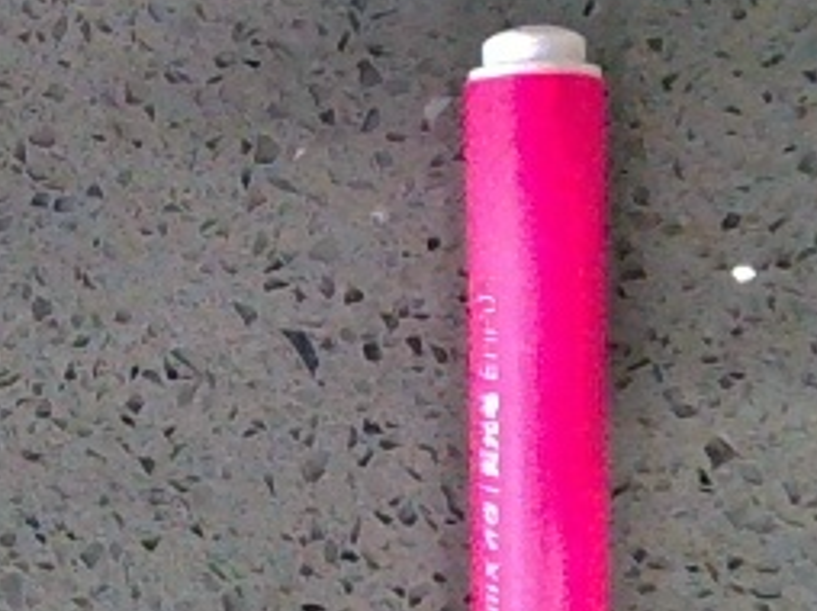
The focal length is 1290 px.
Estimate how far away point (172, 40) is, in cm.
16.0
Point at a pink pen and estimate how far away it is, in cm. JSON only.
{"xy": [532, 94], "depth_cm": 13.9}
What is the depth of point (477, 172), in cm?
14.4
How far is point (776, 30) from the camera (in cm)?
14.8
